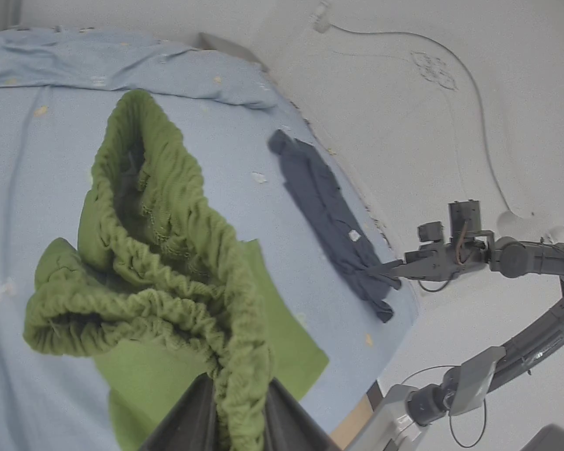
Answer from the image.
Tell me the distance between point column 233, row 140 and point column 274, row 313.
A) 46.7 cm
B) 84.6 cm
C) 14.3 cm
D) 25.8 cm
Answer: A) 46.7 cm
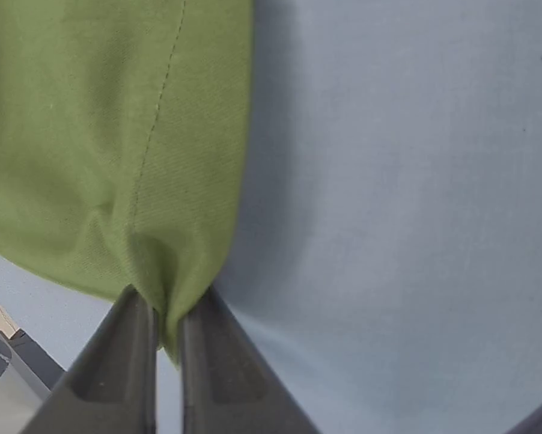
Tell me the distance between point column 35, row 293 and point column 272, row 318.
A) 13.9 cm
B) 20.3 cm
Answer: A) 13.9 cm
